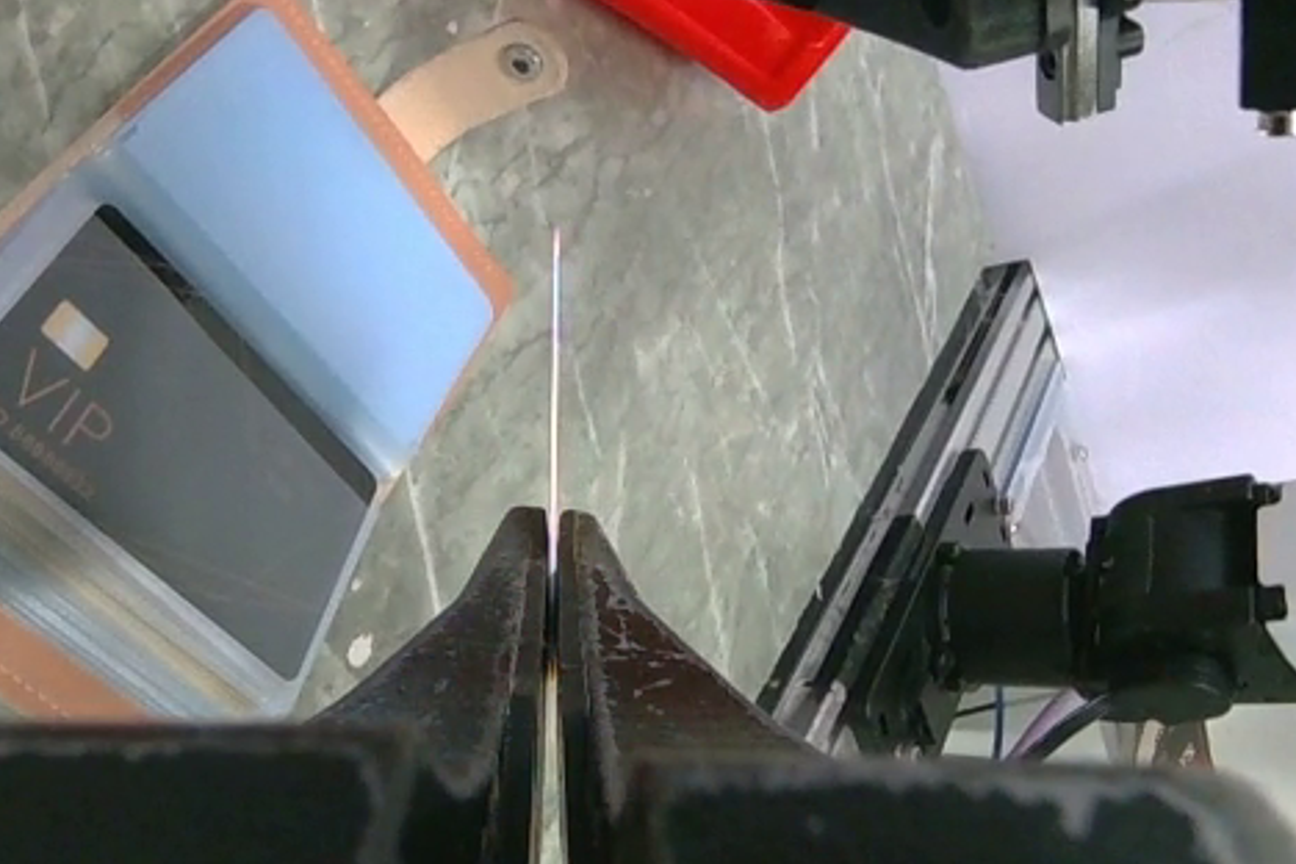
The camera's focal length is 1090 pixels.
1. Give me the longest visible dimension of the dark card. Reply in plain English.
Maybe 3.3 in.
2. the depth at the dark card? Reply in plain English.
It's roughly 7.7 in from the lens.
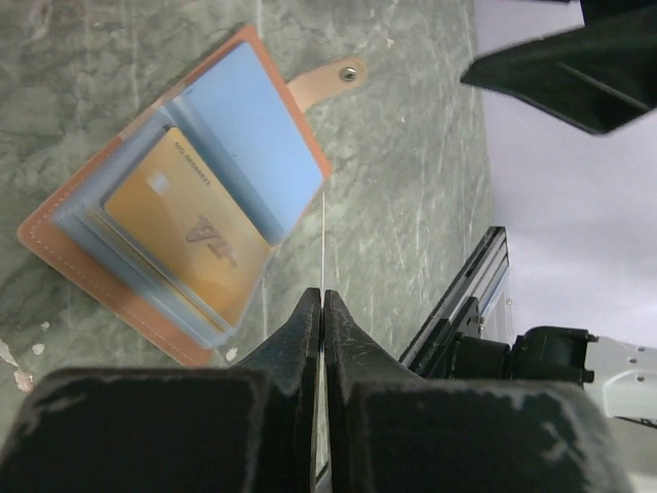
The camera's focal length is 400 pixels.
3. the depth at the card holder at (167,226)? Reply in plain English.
It's roughly 6.8 in from the lens.
